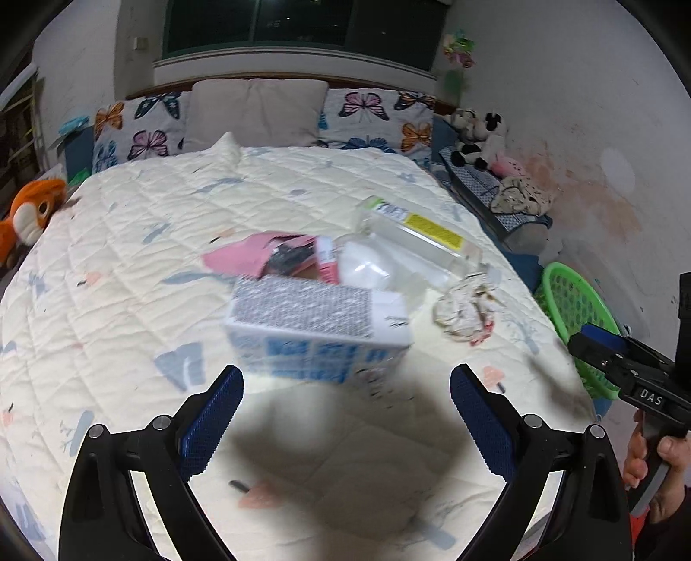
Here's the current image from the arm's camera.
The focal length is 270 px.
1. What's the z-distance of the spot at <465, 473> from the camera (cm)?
14.8 centimeters
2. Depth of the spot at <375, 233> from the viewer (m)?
0.279 meters
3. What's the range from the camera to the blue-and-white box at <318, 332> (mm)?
139 millimeters
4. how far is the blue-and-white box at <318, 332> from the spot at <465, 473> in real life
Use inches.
6.0 inches
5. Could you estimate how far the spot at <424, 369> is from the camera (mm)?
206 millimeters
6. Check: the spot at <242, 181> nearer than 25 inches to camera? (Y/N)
Y
